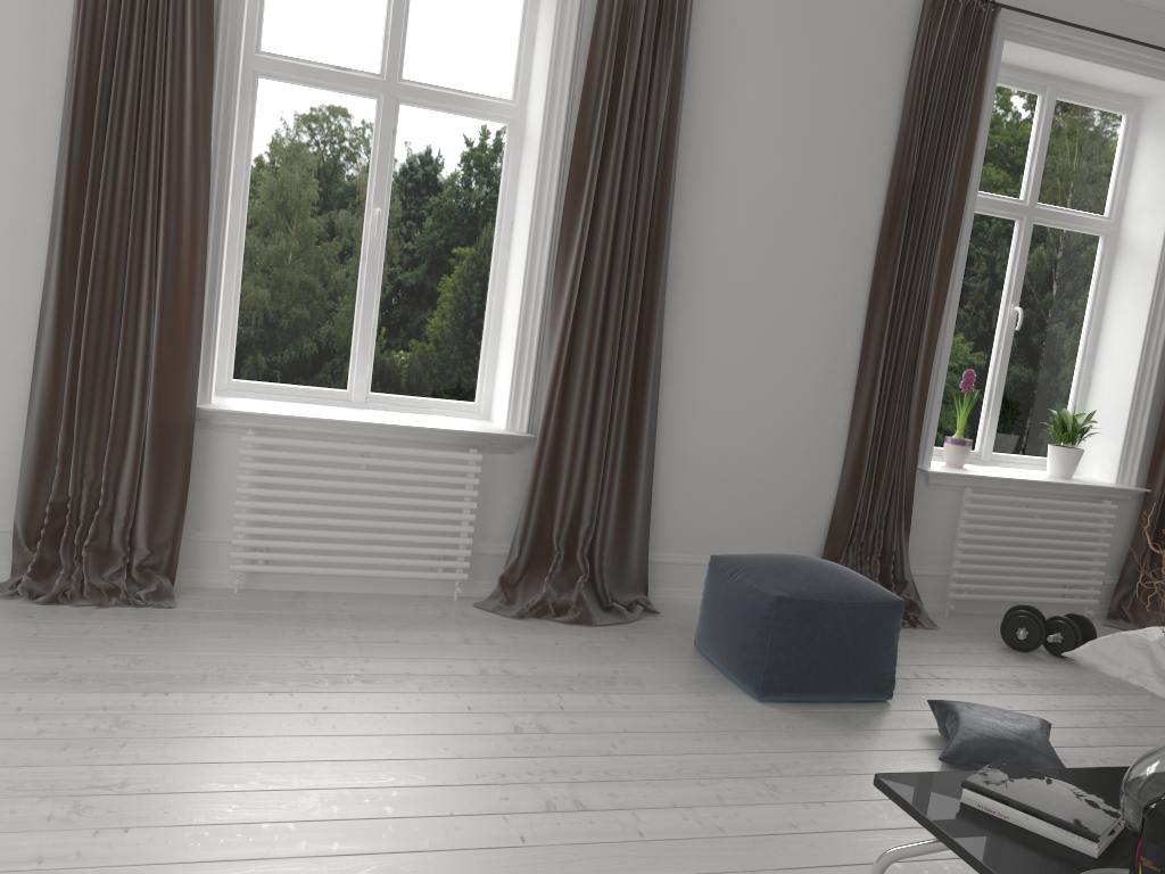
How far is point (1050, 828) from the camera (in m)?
2.00
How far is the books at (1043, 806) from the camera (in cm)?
201.6
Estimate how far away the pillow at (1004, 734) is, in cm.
308.0
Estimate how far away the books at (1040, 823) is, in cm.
201.4
